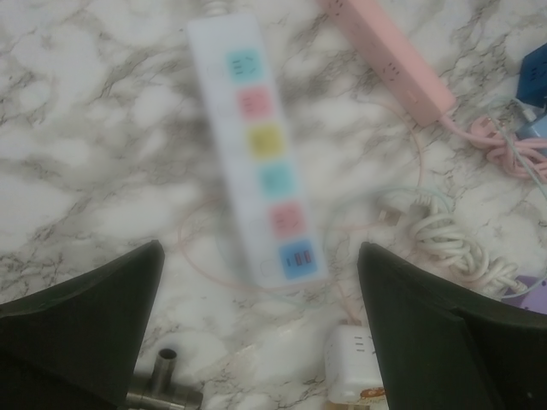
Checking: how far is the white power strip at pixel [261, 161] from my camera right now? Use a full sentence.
Measured from the camera, the white power strip at pixel [261, 161] is 34cm away.
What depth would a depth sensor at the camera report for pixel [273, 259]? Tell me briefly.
From the lens, pixel [273, 259] is about 34cm away.
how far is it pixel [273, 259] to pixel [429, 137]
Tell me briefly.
The distance from pixel [273, 259] to pixel [429, 137] is 24cm.
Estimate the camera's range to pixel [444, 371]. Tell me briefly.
The z-distance from the camera to pixel [444, 371] is 8cm.
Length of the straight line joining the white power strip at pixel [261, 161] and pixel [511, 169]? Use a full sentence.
Going straight from the white power strip at pixel [261, 161] to pixel [511, 169] covers 29cm.
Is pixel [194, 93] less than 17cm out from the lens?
No.
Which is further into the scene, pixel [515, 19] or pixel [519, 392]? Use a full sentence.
Between pixel [515, 19] and pixel [519, 392], the object deeper in the scene is pixel [515, 19].
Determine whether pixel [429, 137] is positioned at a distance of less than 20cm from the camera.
No.
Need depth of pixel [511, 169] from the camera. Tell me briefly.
The picture puts pixel [511, 169] at a depth of 39cm.
